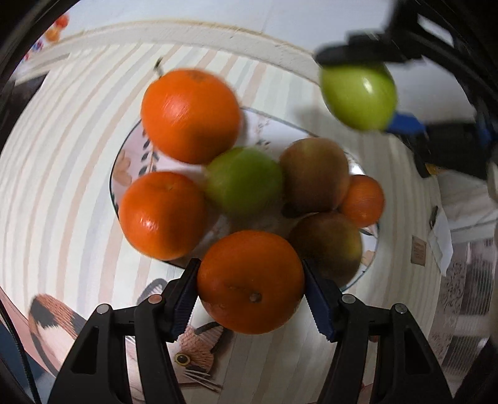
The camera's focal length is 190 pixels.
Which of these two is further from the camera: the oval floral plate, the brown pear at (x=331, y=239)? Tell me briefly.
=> The oval floral plate, by depth.
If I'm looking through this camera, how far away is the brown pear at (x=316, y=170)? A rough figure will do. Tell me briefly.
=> Roughly 14 centimetres.
